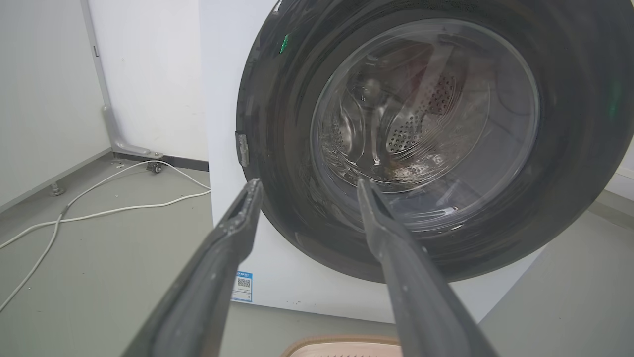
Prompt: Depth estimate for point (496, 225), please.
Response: 0.375 m

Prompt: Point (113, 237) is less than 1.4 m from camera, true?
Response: Yes

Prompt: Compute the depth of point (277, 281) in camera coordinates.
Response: 0.548 m

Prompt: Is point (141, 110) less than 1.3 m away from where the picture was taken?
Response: Yes

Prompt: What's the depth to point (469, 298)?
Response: 0.546 m

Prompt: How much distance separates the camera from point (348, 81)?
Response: 0.355 m

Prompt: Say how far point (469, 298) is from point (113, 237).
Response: 1.051 m

